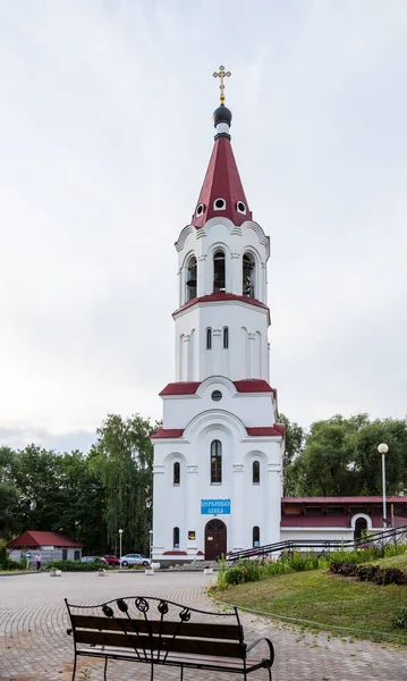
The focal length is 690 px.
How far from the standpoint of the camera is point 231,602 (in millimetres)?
15742

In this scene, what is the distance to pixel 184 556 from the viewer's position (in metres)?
40.5

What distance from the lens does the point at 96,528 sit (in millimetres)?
60562

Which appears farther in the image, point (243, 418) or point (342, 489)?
point (342, 489)

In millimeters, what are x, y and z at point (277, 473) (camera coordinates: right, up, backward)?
(4402, -7957, -41375)

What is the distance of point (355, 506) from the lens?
138 feet

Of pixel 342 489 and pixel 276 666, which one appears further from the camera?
pixel 342 489

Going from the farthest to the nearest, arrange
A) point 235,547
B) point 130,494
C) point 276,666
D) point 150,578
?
point 130,494 > point 235,547 > point 150,578 > point 276,666

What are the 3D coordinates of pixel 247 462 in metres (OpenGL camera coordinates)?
(2.68, -7.39, -42.00)

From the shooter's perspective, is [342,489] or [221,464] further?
[342,489]

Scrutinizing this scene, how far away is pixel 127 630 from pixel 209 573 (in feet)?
80.5

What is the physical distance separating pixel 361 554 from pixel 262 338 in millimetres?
27867

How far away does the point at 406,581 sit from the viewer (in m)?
13.6

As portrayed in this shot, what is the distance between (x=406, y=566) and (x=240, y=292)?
104 feet

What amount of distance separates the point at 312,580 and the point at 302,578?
1.13 m

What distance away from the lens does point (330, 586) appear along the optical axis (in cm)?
1478

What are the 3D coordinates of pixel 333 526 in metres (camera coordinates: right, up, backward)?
(7.81, -11.10, -41.47)

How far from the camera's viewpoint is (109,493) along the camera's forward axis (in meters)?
54.7

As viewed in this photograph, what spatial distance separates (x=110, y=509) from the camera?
53.7 m

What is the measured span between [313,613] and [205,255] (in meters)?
34.8

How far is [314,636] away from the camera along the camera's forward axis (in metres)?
10.9

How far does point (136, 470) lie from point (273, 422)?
1567 cm

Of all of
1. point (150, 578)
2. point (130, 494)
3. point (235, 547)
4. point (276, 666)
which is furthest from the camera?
point (130, 494)
